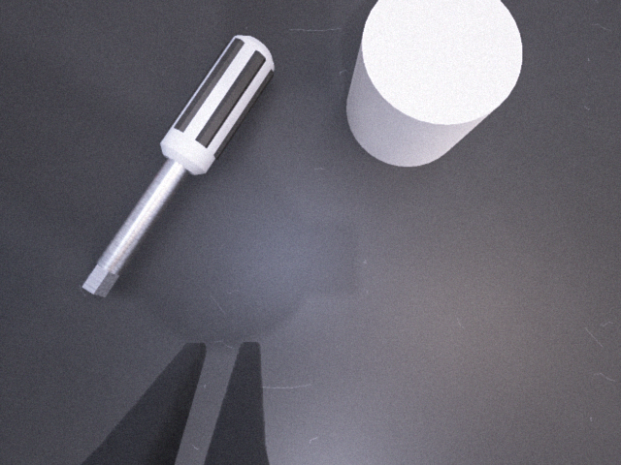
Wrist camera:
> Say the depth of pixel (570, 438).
approx. 148 millimeters
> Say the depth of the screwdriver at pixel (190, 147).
approx. 139 millimeters
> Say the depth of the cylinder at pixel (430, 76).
approx. 119 millimeters
